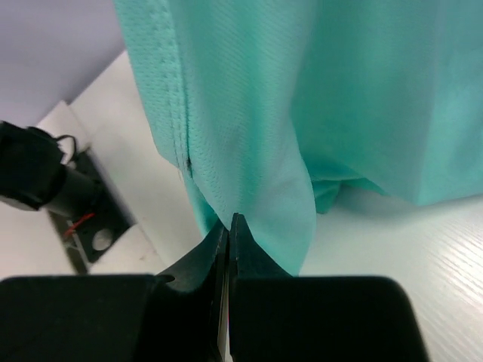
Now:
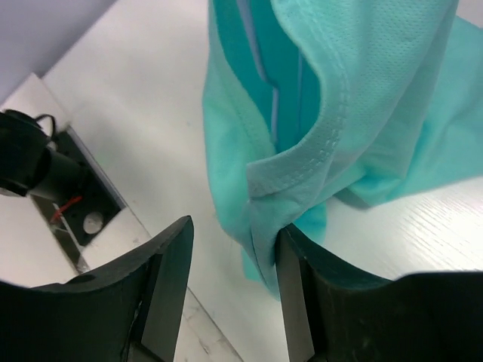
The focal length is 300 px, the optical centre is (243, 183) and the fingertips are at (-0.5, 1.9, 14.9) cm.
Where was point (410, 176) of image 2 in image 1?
[428, 185]
